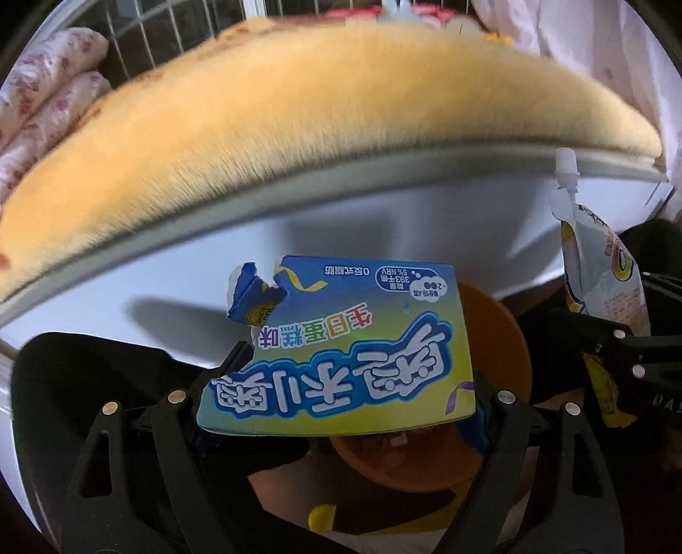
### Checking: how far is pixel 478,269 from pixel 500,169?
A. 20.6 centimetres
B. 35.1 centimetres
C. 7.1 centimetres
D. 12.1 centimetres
A

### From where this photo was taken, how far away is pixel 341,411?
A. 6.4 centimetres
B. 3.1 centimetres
A

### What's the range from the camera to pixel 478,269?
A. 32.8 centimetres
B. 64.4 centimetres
A

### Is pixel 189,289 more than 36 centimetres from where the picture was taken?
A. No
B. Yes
A

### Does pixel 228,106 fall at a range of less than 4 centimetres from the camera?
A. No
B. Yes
A

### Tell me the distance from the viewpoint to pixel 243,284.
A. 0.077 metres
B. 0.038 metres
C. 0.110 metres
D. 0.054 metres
A

